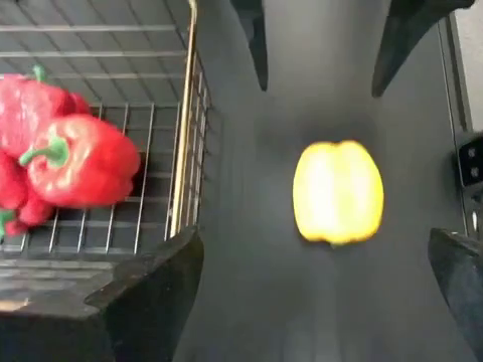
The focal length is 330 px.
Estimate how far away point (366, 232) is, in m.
0.258
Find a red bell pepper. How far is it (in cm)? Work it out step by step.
Location: (83, 159)
Edges: (40, 133), (125, 198)
Size in the image = √((125 − 40)² + (198 − 133)²) = 107 px
Physical size ≈ 8.4 cm
Depth = focal length × physical size ÷ size in the image = 330 × 8.4 ÷ 107 = 25.9 cm
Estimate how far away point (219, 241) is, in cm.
31.6
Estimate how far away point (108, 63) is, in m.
0.359
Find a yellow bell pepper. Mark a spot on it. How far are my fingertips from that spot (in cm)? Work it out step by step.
Where the fingertips would meet: at (318, 241), depth ≈ 11.0 cm
Yellow bell pepper: at (338, 189), depth ≈ 25.3 cm
Forward = object depth − fingertip depth = 25.3 − 11.0 = 14.3 cm
Right of the fingertips ≈ 2.9 cm
Down from the fingertips ≈ -1.5 cm
Total distance = √(forward² + right² + down²) = √(14.3² + 2.9² + (-1.5)²) = 14.7 cm
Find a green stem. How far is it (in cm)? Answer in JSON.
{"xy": [56, 152], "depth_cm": 25.0}
